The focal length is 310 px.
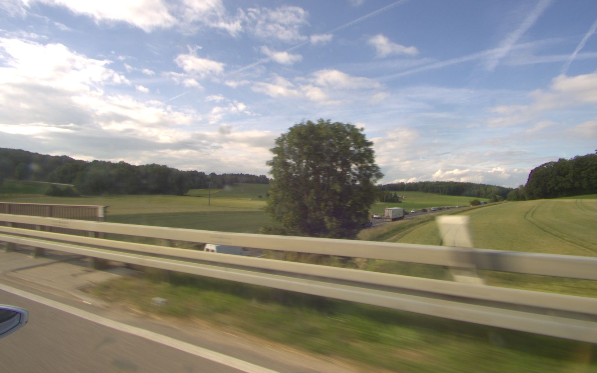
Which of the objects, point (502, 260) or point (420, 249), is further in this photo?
point (420, 249)

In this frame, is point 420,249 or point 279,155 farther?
point 420,249

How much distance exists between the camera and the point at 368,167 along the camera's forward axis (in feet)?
79.6

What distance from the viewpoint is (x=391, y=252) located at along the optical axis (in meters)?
38.9

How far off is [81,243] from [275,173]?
21.1 meters

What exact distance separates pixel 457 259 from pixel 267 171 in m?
23.2

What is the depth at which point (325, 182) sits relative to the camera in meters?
28.9

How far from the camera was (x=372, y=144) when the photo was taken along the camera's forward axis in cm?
2492

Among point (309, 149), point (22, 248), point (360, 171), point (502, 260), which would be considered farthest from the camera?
point (502, 260)

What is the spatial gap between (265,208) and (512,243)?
36.0 metres

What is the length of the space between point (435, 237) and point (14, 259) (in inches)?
2138

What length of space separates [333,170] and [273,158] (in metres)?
6.57

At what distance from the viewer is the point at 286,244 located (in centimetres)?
2357

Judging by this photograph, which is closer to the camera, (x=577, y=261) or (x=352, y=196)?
(x=352, y=196)

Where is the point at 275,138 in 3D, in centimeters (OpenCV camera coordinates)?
(-199, -437, 2577)

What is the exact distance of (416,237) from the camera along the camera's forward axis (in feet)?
173

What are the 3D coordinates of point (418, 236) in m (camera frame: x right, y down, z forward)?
(21.22, 7.58, 54.32)

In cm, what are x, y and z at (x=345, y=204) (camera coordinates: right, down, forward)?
(360, 90, 2376)

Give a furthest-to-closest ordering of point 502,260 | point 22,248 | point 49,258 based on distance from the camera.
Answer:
point 502,260 > point 22,248 > point 49,258

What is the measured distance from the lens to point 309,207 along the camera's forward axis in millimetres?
24996

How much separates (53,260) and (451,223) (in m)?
83.4

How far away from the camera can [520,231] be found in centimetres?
5441

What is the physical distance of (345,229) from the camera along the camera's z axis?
22587 millimetres
